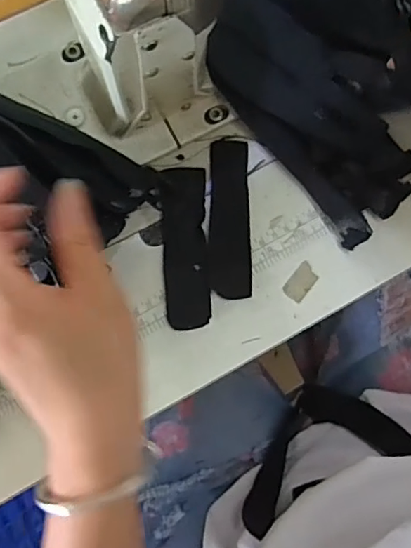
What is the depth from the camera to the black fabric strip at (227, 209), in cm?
37.3
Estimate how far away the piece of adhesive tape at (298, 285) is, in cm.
36.7
